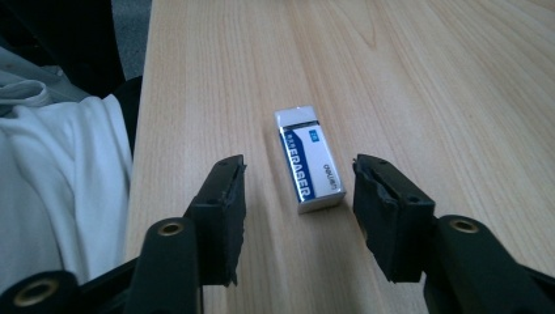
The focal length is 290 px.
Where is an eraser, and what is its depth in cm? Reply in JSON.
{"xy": [309, 160], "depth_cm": 10.6}
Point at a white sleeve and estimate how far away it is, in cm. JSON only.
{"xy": [59, 190], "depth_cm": 16.6}
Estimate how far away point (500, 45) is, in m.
0.159
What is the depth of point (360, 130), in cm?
12.9
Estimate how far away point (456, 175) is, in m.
0.116
